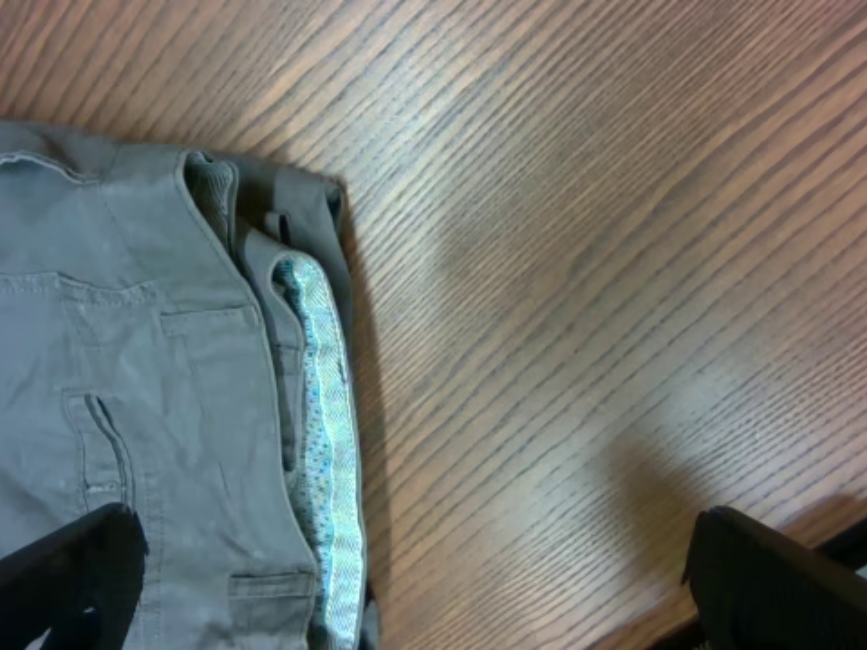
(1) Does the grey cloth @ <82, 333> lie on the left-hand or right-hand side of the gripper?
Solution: The answer is left.
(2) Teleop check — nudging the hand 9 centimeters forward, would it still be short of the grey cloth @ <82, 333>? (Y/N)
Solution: Y
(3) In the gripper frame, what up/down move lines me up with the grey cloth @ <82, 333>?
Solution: Go 6.0 centimeters down.
